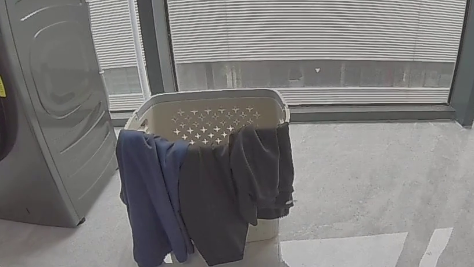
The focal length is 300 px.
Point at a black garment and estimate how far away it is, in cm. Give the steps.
Position in the image: (209, 206)
Endpoints: (180, 210), (236, 196)
Span in the image = sqrt((236 - 180)^2 + (210 - 196)^2) = 58 px
Real span ≈ 12.9 cm
Depth = focal length * real span / span in the image = 300 * 12.9 / 58 = 66.7 cm
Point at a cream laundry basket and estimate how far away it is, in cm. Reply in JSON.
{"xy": [201, 116], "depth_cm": 86.9}
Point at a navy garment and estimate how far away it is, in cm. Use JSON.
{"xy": [147, 162], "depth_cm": 60.5}
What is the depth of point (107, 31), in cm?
127.1
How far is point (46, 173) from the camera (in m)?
0.71
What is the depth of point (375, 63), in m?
1.43
